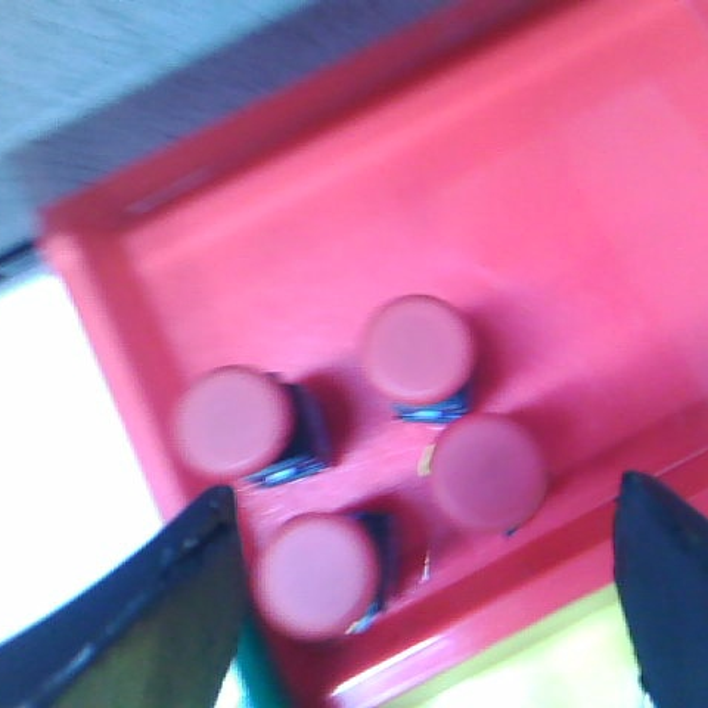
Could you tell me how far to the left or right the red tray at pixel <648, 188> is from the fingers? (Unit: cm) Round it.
right 10 cm
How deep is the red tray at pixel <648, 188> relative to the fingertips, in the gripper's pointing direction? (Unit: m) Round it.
approximately 0.23 m
